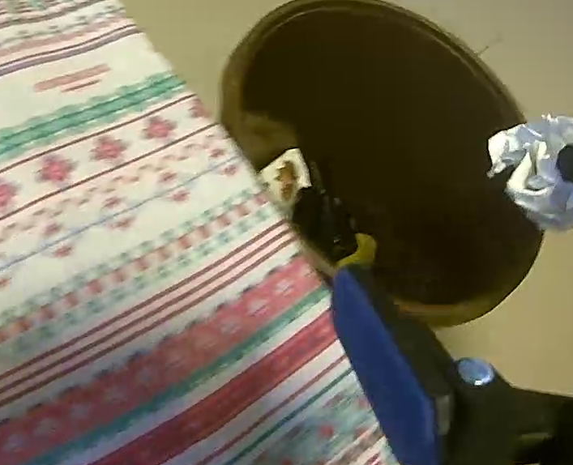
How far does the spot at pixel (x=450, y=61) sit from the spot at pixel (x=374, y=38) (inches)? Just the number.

2.7

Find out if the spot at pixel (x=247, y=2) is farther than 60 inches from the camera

no

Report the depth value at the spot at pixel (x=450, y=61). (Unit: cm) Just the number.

39.3

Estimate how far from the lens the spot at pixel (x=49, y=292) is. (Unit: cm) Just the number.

18.1

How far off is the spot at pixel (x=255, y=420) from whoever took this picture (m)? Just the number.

0.193

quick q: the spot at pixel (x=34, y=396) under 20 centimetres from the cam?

yes

